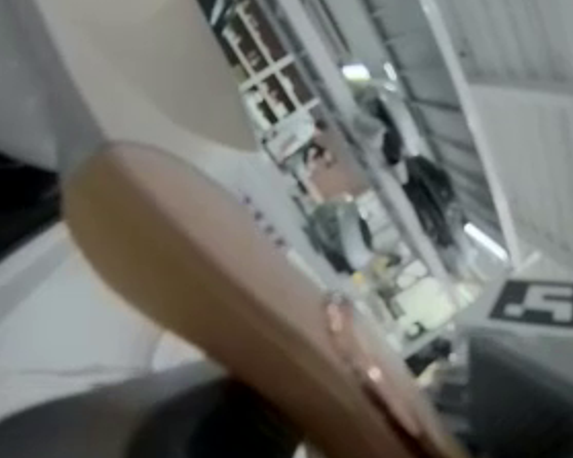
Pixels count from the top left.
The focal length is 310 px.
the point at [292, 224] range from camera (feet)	3.8
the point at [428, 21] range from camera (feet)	2.7
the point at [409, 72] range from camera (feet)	4.2
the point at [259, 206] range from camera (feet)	3.6
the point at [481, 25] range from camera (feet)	5.6
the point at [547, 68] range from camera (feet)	4.5
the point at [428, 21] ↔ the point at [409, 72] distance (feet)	1.6
